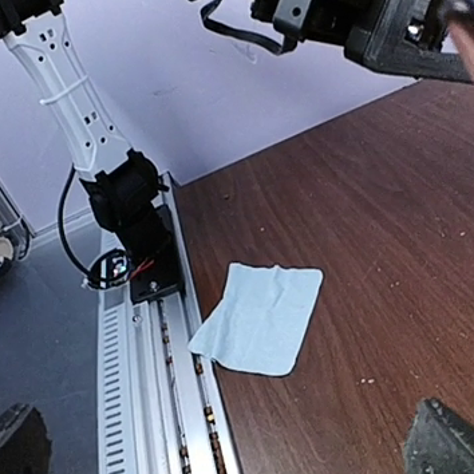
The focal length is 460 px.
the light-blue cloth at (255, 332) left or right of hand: Right
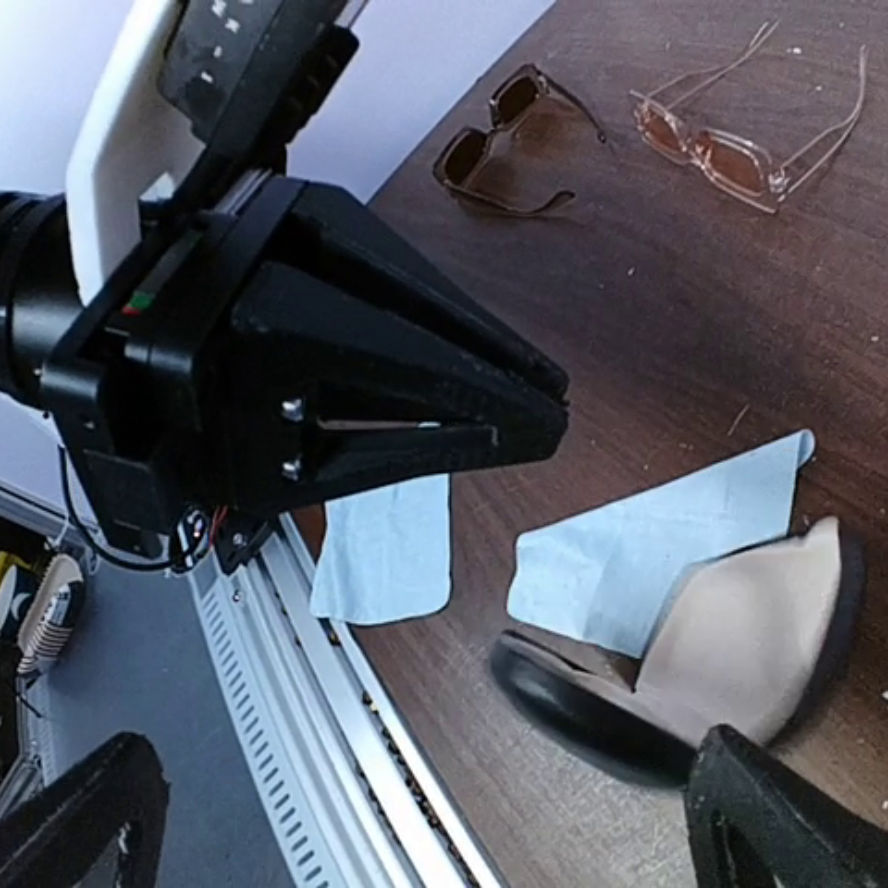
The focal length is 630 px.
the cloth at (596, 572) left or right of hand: Right
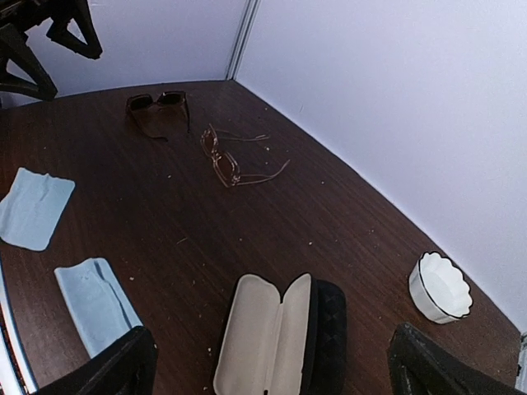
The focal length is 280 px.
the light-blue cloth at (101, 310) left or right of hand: Left
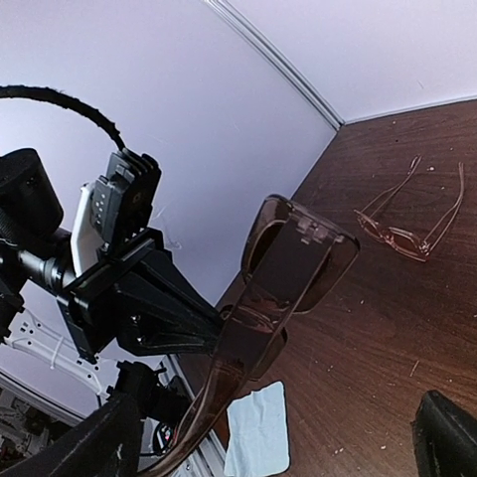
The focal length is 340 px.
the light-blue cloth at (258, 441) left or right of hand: Left
